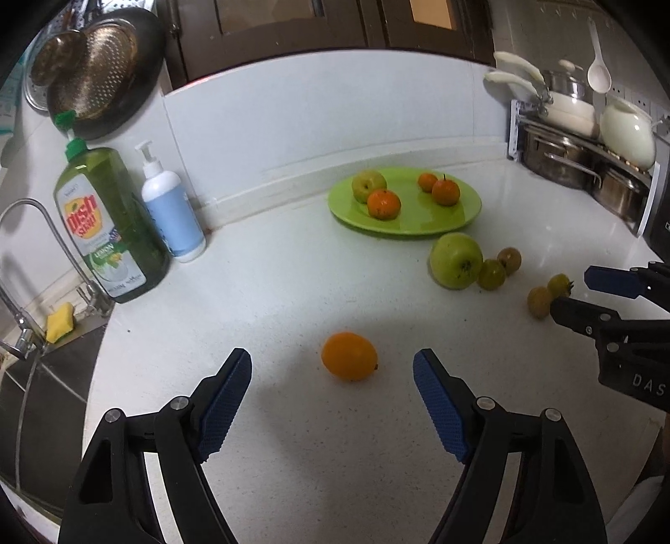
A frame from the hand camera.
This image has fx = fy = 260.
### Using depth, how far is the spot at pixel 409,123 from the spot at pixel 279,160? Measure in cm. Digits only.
25.6

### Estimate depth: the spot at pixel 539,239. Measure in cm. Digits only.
25.7

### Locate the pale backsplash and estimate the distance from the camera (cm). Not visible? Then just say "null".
318,112, 35.1cm

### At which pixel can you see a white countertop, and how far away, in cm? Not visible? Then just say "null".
268,301, 25.1cm

